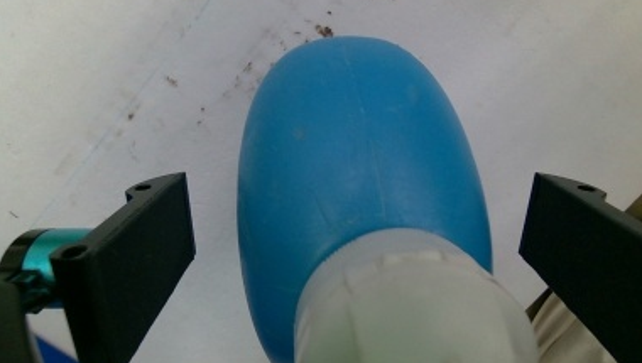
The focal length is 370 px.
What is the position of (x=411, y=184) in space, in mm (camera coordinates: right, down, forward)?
(16, 1, 63)

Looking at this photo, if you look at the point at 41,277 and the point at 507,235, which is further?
the point at 507,235

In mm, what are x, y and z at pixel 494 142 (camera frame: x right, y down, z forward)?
(112, -25, 236)

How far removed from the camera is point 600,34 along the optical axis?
22.9 centimetres

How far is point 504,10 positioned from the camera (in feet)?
0.721

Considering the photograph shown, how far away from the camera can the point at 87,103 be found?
208mm

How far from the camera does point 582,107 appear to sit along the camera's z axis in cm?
23.7

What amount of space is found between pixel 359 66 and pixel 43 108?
0.213 metres

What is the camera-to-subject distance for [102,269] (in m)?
0.065

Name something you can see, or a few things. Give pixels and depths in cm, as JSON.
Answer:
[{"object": "bottle", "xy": [355, 137], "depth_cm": 6.6}]

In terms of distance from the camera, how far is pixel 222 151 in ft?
0.723

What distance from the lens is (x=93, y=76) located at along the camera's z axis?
20.5 cm

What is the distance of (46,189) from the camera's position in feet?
0.708

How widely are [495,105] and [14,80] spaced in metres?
0.283

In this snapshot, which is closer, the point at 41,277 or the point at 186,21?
the point at 41,277

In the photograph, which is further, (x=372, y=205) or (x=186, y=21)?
(x=186, y=21)

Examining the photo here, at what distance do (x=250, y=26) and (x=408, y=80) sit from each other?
0.162 m
